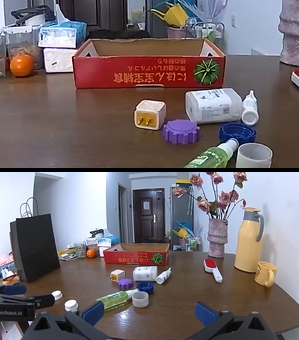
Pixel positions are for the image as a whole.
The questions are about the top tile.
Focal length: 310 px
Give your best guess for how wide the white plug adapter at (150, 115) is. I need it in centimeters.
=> 5.0 centimeters
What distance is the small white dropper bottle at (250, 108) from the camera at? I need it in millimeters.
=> 502 millimeters
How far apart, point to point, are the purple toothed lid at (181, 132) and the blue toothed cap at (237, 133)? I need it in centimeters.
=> 8.3 centimeters
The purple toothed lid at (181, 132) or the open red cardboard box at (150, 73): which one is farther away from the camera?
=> the open red cardboard box
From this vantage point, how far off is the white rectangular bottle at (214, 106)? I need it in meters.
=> 0.491 meters
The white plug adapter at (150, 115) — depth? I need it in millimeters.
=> 479 millimeters
